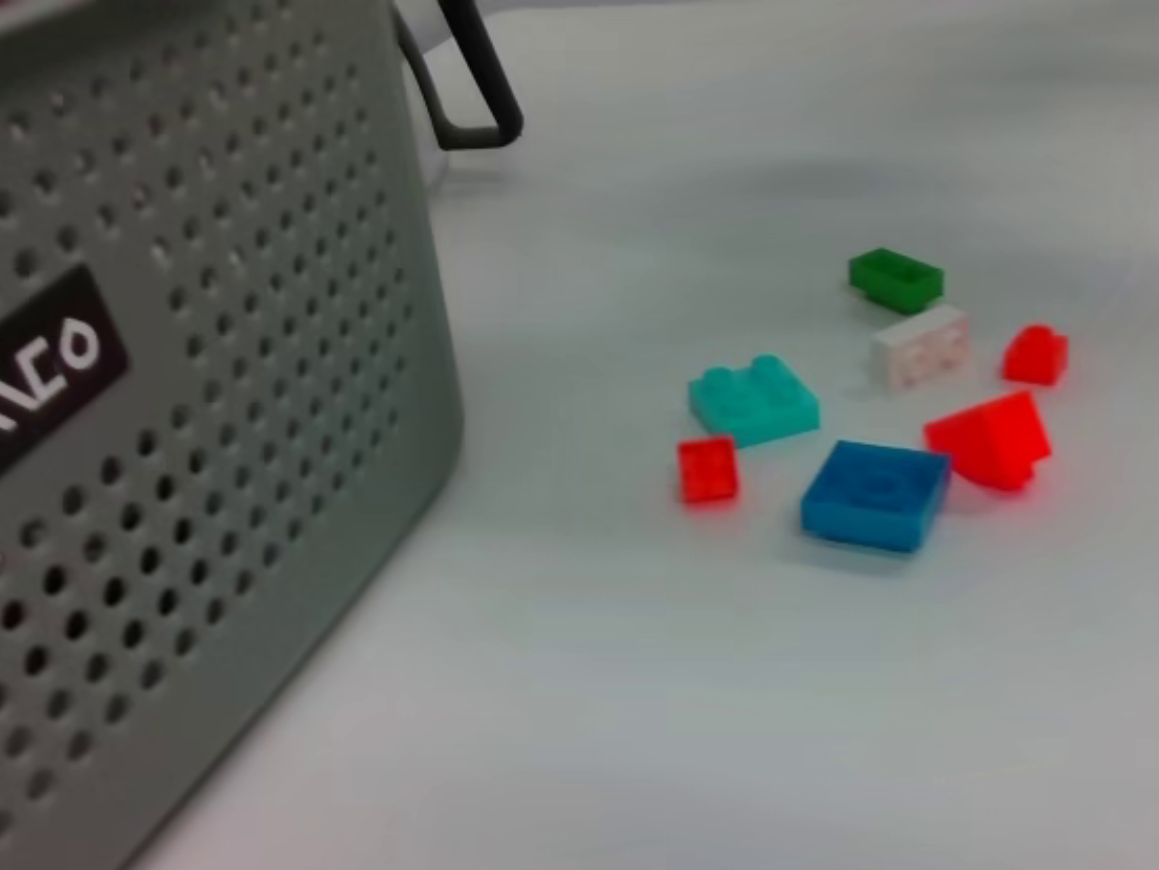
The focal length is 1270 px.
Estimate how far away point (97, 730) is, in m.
0.242
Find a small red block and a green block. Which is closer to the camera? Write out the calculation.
Small red block: pixel (705, 460), depth ≈ 35.1 cm
Green block: pixel (898, 281), depth ≈ 43.0 cm
Comparison: 35.1 < 43.0
Closer to the camera: small red block
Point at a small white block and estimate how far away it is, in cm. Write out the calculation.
Location: (921, 346)
Endpoints: (874, 368), (966, 328)
Size in the image = √((966 - 874)² + (368 - 328)²) = 100 px
Physical size ≈ 3.2 cm
Depth = focal length × physical size / size in the image = 1270 × 3.2 / 100 = 40.6 cm
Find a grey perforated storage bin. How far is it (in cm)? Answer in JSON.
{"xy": [212, 200], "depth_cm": 25.7}
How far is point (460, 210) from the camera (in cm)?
56.8
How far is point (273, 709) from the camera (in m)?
0.301
